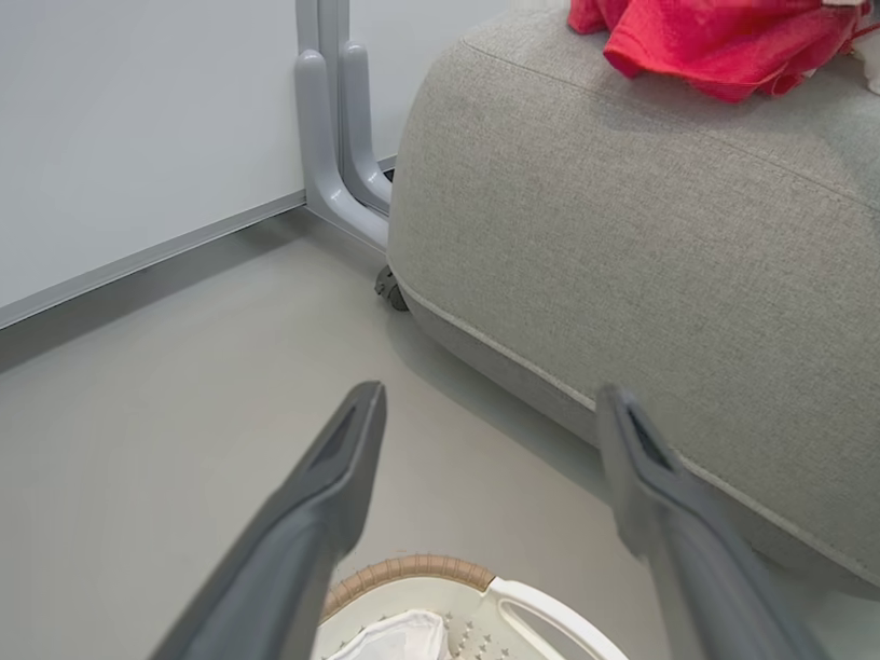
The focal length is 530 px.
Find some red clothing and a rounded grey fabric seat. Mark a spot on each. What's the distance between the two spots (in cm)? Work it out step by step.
Red clothing: at (741, 46), depth: about 31.0 cm
Rounded grey fabric seat: at (851, 271), depth: about 29.1 cm
Gap across the image: about 14.9 cm
Depth gap = 31.0 - 29.1 = 1.9 cm
Total distance = sqrt(gap across the image^2 + depth gap^2) = sqrt(14.9^2 + 1.9^2) = 15.0 cm
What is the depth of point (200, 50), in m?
0.478
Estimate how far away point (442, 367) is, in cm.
59.4
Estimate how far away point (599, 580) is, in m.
0.450
